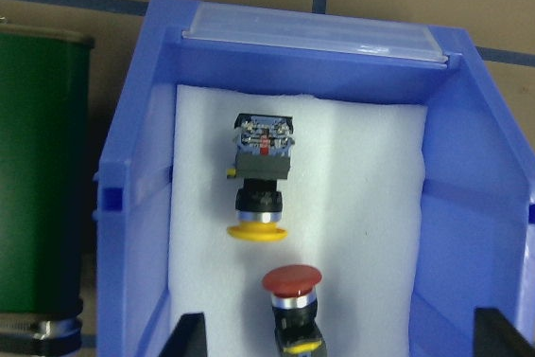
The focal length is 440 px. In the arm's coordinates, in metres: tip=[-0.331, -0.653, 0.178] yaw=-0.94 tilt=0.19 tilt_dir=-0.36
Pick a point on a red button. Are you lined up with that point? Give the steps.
Red button: pixel (288, 281)
Spot straight below the gripper: (289, 243)
Gap right in the image ≈ -0.005 m
Gap up in the image ≈ -0.019 m
Image right, in the arm's axes = (cos(yaw), sin(yaw)) = (cos(-0.94), sin(-0.94)) = (0.590, -0.808)
Image up, in the arm's axes = (-sin(yaw), cos(yaw)) = (0.808, 0.590)
Move = gap right × image right + gap up × image up = -0.005 × (0.590, -0.808) + (-0.019) × (0.808, 0.590) = (-0.018, -0.007) m
New position = tip + move = (-0.331, -0.653) + (-0.018, -0.007) = (-0.349, -0.660) m
Distance to move = √((-0.018)² + (-0.007)²) = 0.019 m
Lined up (within 0.02 m)? 0.019 < 0.02, so yes
